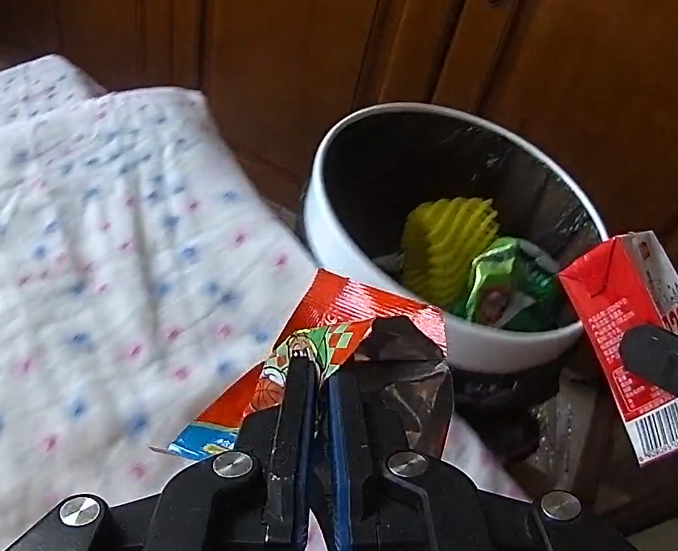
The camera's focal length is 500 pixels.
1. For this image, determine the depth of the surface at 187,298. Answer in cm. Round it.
I'd estimate 23cm.
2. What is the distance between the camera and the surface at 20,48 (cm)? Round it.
Somewhere near 98cm.
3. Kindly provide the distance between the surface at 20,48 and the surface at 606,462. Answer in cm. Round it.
154cm or so.
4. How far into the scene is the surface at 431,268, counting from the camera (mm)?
322mm or so.
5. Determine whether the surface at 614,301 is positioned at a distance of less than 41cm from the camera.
Yes
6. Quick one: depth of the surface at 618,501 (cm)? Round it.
Estimated at 61cm.
